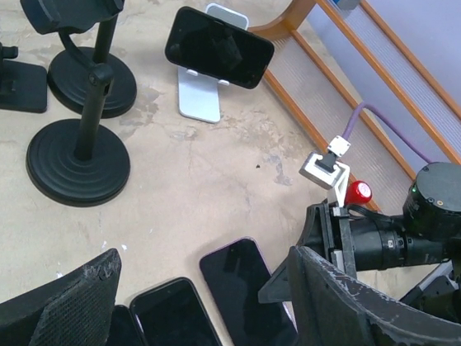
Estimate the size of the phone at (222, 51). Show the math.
Real size ≈ 14.8 cm
Opposite edges: (170, 30), (265, 69)
Size in the image = √((265 - 170)² + (69 - 30)²) = 103 px
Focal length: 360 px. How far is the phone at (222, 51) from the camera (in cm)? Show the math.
Depth = focal length × real size / size in the image = 360 × 14.8 / 103 = 51.7 cm
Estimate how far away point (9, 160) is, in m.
0.379
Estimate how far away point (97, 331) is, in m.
0.119
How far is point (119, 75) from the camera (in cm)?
48.4
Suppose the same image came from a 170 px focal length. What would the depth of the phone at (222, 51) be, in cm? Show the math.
Depth = focal length × real size / size in the image = 170 × 14.8 / 103 = 24.4 cm
